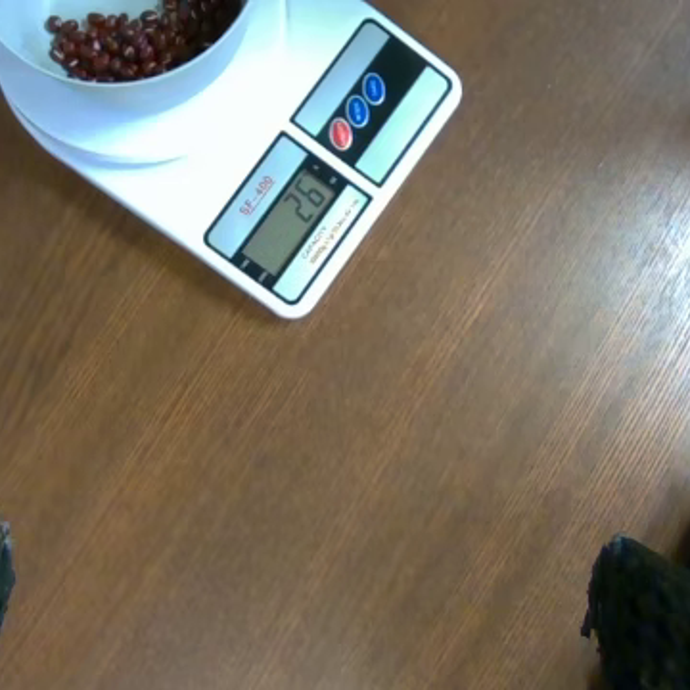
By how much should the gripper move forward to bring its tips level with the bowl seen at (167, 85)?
20.1 cm.
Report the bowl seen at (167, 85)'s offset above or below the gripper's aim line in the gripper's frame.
Up 5.7 cm.
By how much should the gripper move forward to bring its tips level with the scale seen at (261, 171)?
23.9 cm.
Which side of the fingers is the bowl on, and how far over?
Left 5.8 cm.
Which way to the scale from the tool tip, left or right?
Left.
